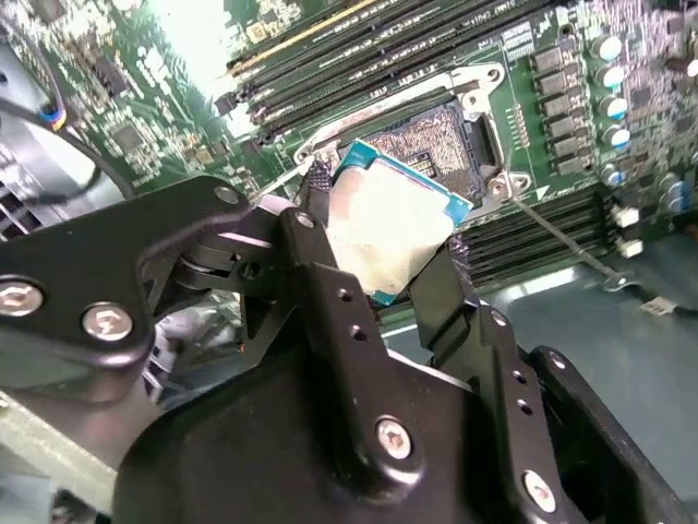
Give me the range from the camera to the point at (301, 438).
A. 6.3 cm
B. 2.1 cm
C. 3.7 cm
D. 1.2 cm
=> A
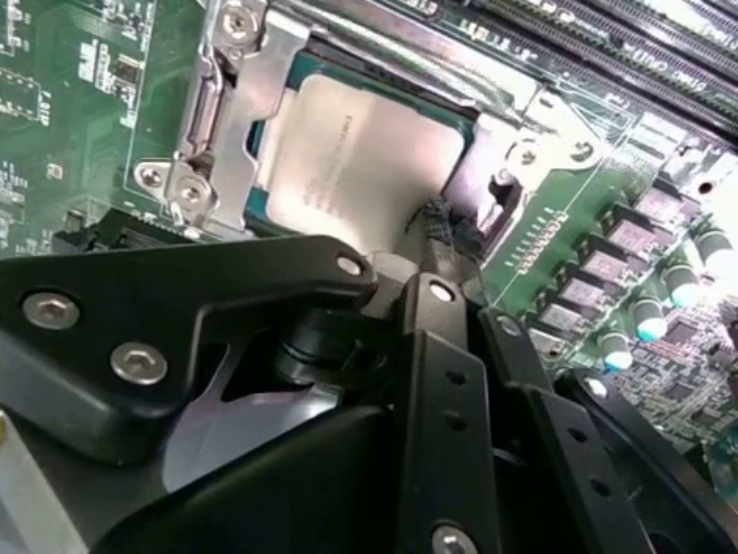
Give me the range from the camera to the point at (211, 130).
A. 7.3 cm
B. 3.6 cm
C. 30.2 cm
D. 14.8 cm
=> D
